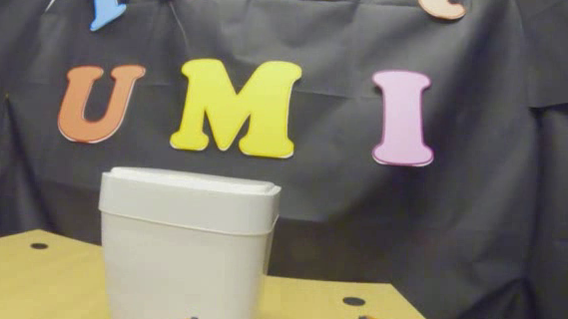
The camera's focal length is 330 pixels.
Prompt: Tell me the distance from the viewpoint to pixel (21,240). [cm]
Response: 67.7

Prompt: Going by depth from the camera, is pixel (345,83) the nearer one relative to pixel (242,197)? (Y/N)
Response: N

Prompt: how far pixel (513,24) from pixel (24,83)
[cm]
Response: 173.2

